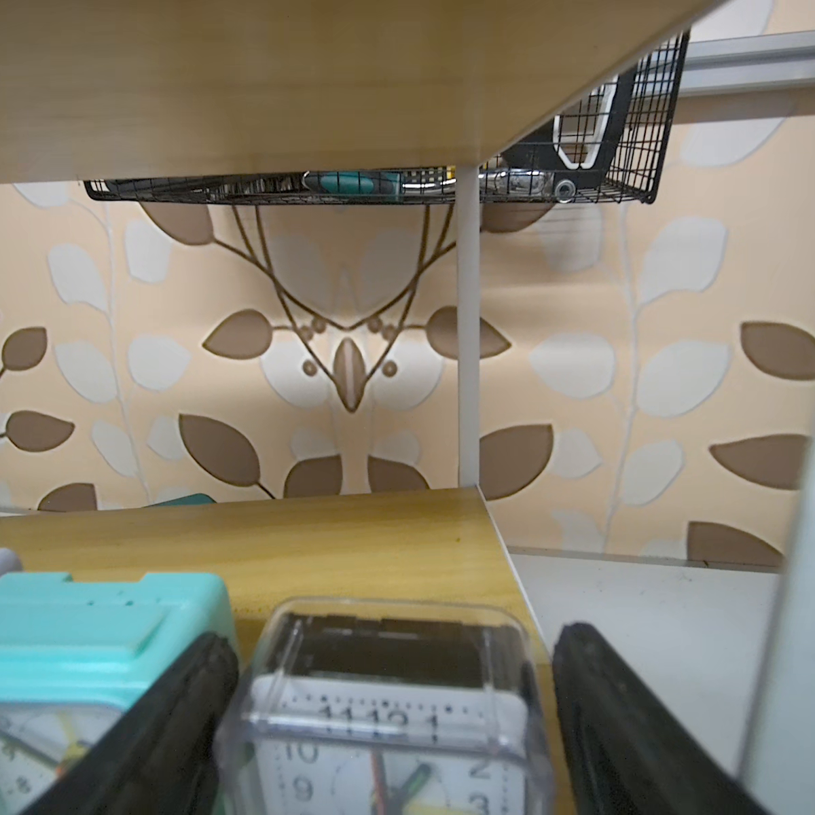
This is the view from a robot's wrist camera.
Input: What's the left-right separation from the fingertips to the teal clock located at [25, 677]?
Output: Centering the tool tip on the teal clock located at [25, 677] calls for a sideways translation of 2.8 in left.
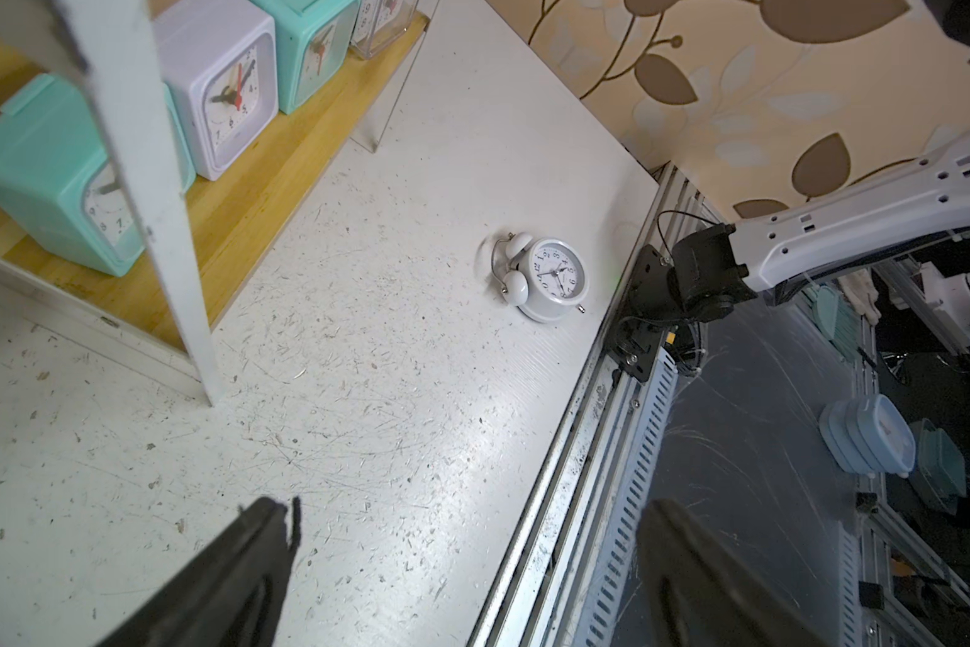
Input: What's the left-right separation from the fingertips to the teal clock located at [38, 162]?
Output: Centering the tool tip on the teal clock located at [38, 162] calls for a sideways translation of 5.5 in left.
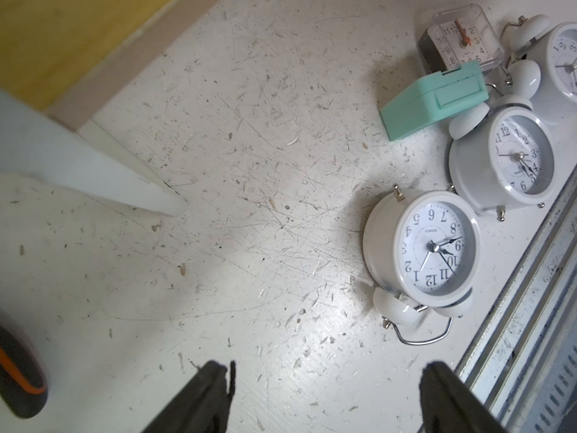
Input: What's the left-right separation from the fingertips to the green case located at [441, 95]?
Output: Centering the tool tip on the green case located at [441, 95] calls for a sideways translation of 3.2 in right.
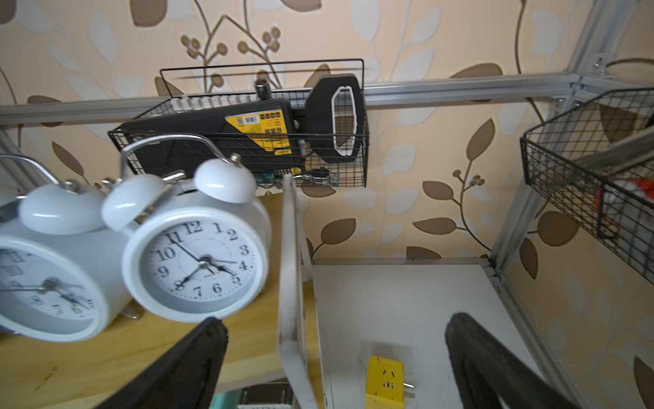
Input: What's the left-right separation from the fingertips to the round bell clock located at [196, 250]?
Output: Centering the tool tip on the round bell clock located at [196, 250] calls for a sideways translation of 3.6 in left.
